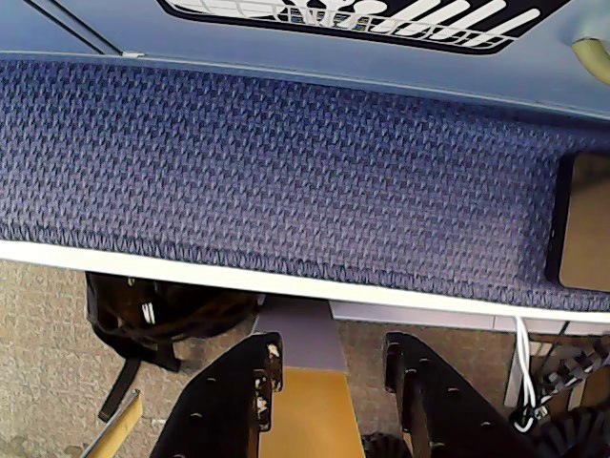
Tell me how far into the scene the blue woven strip near (286, 171) sits, measured from the camera. Its depth is about 31 cm.
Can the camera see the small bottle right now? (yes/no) no
How much distance lies between the spot at (284, 248) and the spot at (554, 170), point to point? Close to 15 cm.
Can you tell how far the spot at (377, 104) is from the camera? About 31 cm from the camera.
